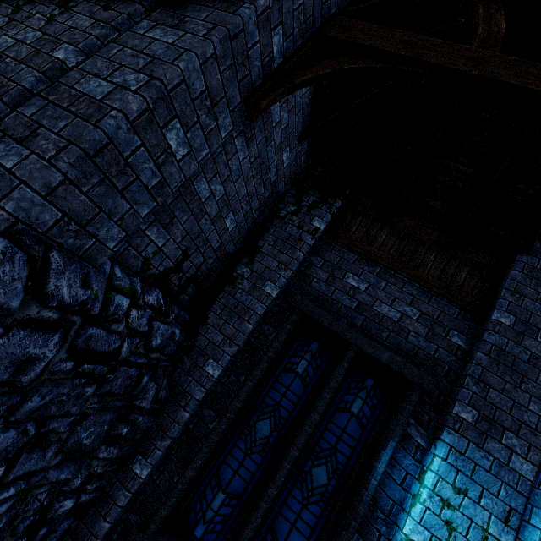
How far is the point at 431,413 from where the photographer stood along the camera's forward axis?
3740 millimetres

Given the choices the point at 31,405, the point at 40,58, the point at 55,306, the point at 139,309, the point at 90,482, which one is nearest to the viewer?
the point at 55,306

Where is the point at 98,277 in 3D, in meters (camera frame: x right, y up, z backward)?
(-1.45, -0.06, -2.28)

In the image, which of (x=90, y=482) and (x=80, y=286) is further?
(x=90, y=482)

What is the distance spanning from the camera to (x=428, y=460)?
3.40m

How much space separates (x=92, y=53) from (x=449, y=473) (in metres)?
5.66

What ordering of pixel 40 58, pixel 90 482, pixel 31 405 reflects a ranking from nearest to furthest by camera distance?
pixel 31 405, pixel 40 58, pixel 90 482

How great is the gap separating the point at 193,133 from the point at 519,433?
5.02 m

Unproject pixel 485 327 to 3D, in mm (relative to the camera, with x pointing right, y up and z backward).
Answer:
(3146, -834, -3955)

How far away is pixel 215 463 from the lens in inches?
159

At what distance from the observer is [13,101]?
203 cm

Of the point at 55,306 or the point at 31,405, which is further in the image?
the point at 31,405

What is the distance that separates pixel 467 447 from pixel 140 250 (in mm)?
4527

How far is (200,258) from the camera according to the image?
4020 mm

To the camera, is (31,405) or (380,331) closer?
(31,405)

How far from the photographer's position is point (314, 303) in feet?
14.9

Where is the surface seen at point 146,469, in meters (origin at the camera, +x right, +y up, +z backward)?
(-1.62, -2.61, -3.55)

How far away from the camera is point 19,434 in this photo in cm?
213

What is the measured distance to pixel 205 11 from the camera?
227 centimetres

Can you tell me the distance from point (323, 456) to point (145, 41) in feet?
17.0

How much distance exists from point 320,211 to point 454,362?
124 inches

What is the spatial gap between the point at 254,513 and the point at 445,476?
93.8 inches

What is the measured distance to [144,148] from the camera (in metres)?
2.06
